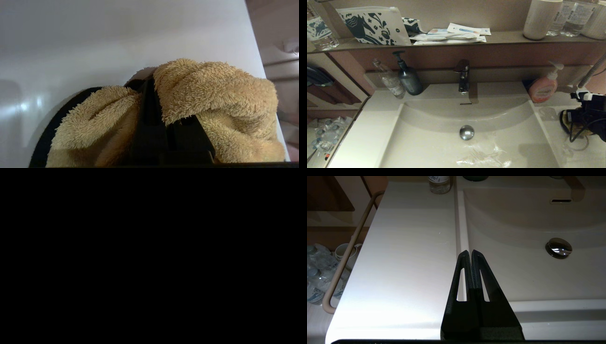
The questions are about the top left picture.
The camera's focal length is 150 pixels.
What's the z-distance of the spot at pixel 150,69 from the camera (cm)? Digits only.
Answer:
15.4
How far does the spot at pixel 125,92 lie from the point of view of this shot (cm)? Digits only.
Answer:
12.1
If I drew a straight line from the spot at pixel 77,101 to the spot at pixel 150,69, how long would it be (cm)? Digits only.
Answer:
7.4
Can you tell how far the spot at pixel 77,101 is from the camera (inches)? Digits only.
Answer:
4.5
